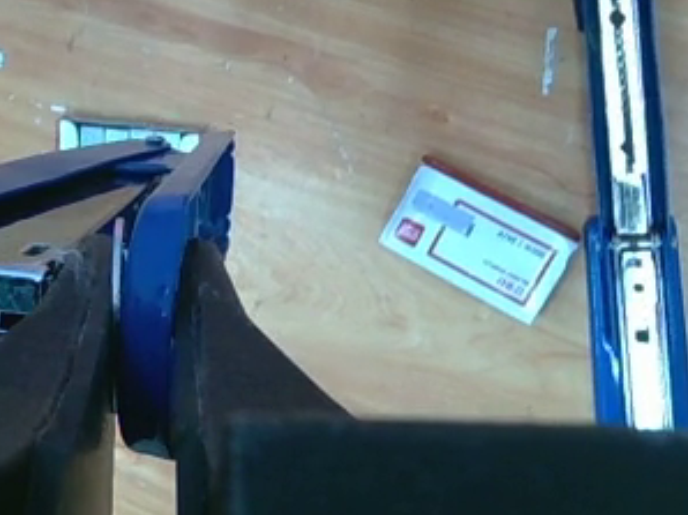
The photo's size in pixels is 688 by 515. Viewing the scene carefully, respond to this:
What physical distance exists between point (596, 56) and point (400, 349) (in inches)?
5.83

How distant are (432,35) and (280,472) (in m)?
0.35

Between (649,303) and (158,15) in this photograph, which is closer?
(649,303)

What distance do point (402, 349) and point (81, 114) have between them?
0.18 meters

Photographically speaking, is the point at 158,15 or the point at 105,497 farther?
the point at 158,15

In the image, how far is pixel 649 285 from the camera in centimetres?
35.1

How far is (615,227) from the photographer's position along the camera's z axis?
0.35 m

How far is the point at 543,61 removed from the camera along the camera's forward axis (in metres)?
0.36

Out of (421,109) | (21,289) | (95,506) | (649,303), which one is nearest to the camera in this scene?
(95,506)

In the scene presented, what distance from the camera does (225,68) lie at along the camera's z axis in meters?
0.39

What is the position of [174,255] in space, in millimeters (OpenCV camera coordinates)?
(-22, 0, 117)

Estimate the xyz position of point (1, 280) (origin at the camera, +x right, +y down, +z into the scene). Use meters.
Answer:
(-0.049, 0.004, 0.124)

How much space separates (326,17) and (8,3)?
0.16 meters

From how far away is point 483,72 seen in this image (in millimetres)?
368

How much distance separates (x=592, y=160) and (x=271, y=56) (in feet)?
0.45

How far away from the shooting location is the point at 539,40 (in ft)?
1.19

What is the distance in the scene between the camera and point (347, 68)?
0.38 metres

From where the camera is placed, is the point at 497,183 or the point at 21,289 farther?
the point at 497,183

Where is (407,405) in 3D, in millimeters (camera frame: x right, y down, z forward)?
(26, 63, 411)

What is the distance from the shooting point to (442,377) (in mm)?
404

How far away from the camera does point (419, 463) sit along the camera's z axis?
0.04 metres

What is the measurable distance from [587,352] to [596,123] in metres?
0.10

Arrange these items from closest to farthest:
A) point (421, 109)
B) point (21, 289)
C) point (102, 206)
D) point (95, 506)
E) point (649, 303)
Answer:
point (95, 506) < point (21, 289) < point (102, 206) < point (649, 303) < point (421, 109)
